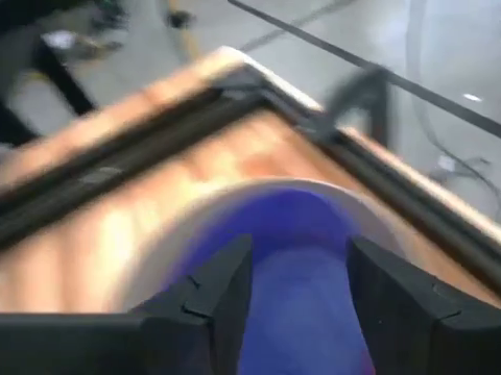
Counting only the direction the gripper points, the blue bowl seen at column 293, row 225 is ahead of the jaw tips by 0.076 m.
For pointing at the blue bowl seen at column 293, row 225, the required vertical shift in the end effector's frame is down.
